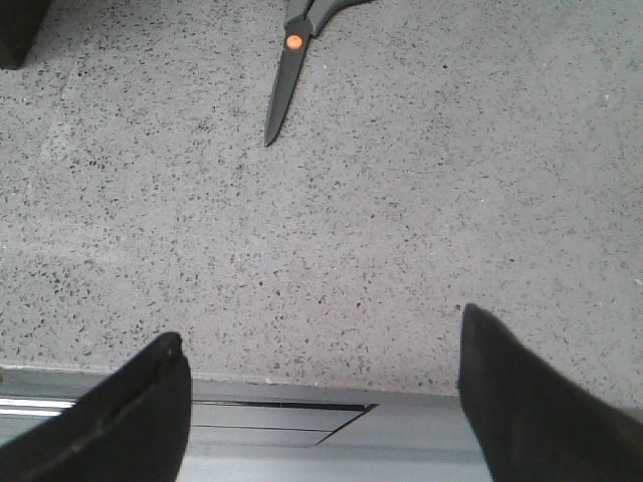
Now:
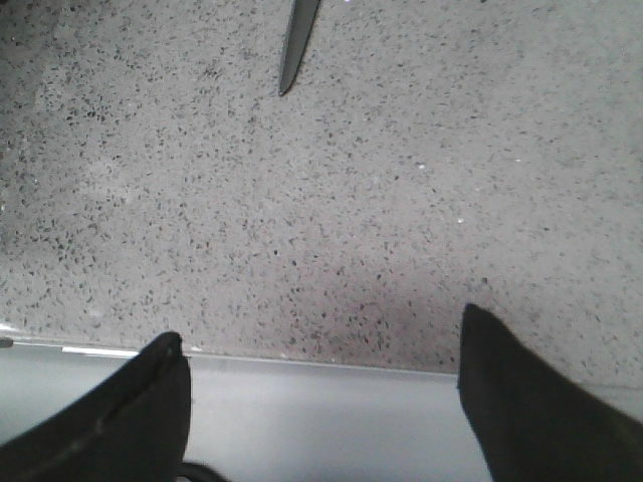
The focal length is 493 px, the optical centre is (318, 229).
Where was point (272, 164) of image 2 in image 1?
[258, 205]
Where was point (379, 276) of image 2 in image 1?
[358, 304]
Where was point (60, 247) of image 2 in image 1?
[57, 281]
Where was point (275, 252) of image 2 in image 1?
[261, 283]
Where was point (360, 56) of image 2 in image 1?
[337, 113]
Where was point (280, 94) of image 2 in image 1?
[266, 145]
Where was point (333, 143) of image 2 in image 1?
[313, 186]
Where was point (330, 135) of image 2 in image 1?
[311, 179]
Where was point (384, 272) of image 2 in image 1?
[363, 300]
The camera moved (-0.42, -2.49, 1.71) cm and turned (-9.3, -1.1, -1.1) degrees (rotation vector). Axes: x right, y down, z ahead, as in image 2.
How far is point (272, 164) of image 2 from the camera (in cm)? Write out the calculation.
Match in image 1: (258, 205)
Lens distortion: small
Without the rotation = (258, 205) rotated by (9.3, 1.1, 1.1) degrees = (268, 122)
Parallax in y = 122 - 164 = -42 px
Pixels from centre = 122 - 229 = -107 px
Depth = (focal length * move down - pixels from centre * move ahead) / parallax = (493 * (-2.49) - (-107) * 1.71) / (-42) = (-1227.57 - (-182.97)) / (-42) = -1044.6 / (-42) = 24.9 cm
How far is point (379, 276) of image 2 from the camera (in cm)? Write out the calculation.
Match in image 1: (358, 304)
Lens distortion: small
Without the rotation = (358, 304) rotated by (9.3, 1.1, 1.1) degrees = (366, 224)
Parallax in y = 224 - 276 = -52 px
Pixels from centre = 224 - 229 = -5 px
Depth = (focal length * move down - pixels from centre * move ahead) / parallax = (493 * (-2.49) - (-5) * 1.71) / (-52) = (-1227.57 - (-8.55)) / (-52) = -1219.02 / (-52) = 23.4 cm
